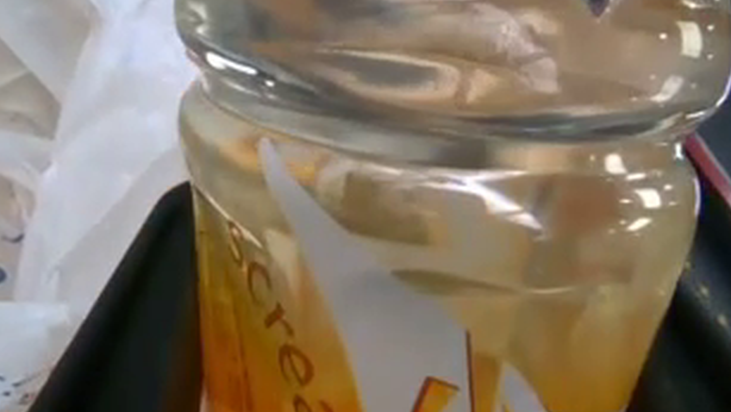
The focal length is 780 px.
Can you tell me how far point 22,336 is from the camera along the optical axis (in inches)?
9.27

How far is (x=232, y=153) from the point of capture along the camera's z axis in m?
0.082

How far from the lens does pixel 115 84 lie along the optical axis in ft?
1.116

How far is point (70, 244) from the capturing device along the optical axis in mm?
307

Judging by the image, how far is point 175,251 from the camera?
10.0cm

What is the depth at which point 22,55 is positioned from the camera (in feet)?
1.283

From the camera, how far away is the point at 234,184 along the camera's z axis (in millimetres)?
82
